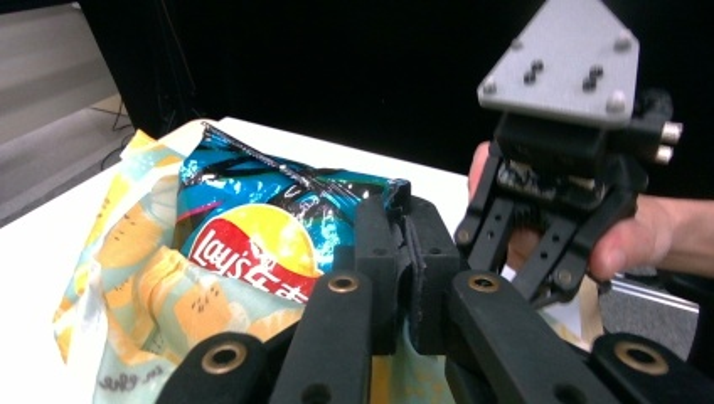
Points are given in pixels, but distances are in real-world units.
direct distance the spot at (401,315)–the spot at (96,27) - 1376 millimeters
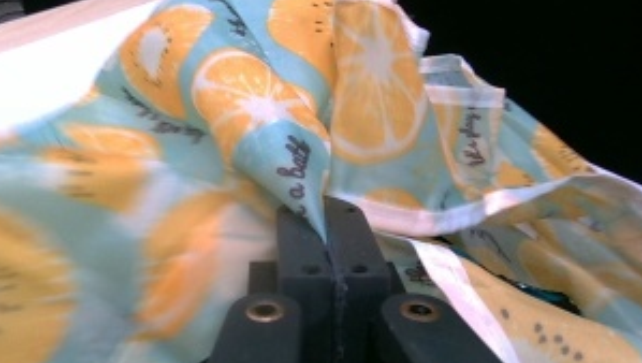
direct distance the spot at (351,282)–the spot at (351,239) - 14 millimeters
